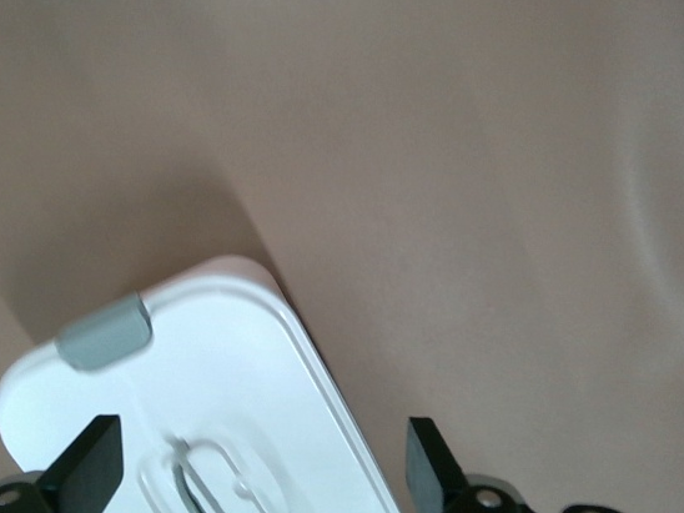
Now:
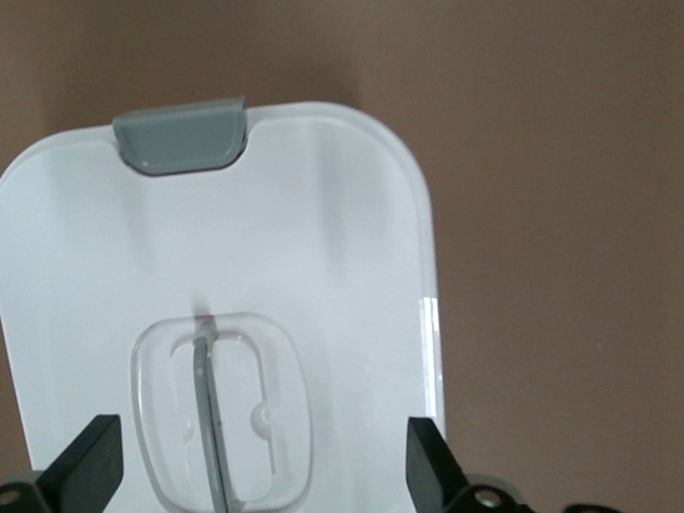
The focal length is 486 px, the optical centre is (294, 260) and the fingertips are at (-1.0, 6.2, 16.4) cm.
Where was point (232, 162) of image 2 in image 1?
[149, 345]
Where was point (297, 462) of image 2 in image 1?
[278, 504]
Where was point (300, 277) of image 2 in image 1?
[229, 397]
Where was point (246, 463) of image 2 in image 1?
out of view
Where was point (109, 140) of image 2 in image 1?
[60, 360]
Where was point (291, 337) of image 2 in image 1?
[240, 434]
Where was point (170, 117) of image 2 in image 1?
[94, 335]
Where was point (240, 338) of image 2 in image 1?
[205, 445]
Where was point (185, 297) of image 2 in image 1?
[156, 433]
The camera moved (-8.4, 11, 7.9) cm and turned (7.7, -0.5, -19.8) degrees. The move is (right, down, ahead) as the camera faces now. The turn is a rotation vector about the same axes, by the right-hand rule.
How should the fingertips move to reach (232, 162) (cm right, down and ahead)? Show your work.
Same point in image 1: (149, 345)
Lens distortion: small
With the camera's turn undone = (149, 345) rotated by (-7.7, 0.5, 19.8) degrees = (118, 357)
Shift in y = 357 - 162 = 195 px
Pixels from centre = 357 - 260 = 97 px
Depth = (focal length * move down - pixels from centre * move ahead) / shift = (486 * 11 - 97 * 7.9) / 195 = (5346 - 766.3) / 195 = 4579.7 / 195 = 23.5 cm
Right of the camera = (x - centre x) * depth / focal length = (232 - 294) * 23.5 / 486 = -3.0 cm
Down from the camera = (y - centre y) * depth / focal length = (162 - 260) * 23.5 / 486 = -4.7 cm
From the fingertips = (right, down, depth) - fingertips = (-3.0, -4.7, 23.5) - (-1.0, 6.2, 16.4) = (-2.0, -10.9, 7.1) cm
If I closed now, would that point be between the fingertips? no
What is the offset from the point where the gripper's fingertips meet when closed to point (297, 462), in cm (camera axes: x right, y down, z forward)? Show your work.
Same point in image 1: (278, 504)
Lens distortion: small
With the camera's turn undone = (278, 504) rotated by (-7.7, 0.5, 19.8) degrees = (181, 569)
Shift in x = 181 - 297 = -116 px
Pixels from centre = 181 - 294 = -113 px
Depth = (focal length * move right - pixels from centre * move ahead) / shift = (486 * (-8.4) - (-113) * 7.9) / (-116) = (-4082.4 - (-892.7)) / (-116) = -3189.7 / (-116) = 27.5 cm
Right of the camera = (x - centre x) * depth / focal length = (297 - 294) * 27.5 / 486 = 0.2 cm
Down from the camera = (y - centre y) * depth / focal length = (462 - 260) * 27.5 / 486 = 11.4 cm
From the fingertips = (right, down, depth) - fingertips = (0.2, 11.4, 27.5) - (-1.0, 6.2, 16.4) = (1.2, 5.2, 11.1) cm
If I closed now, would that point be between the fingertips? no
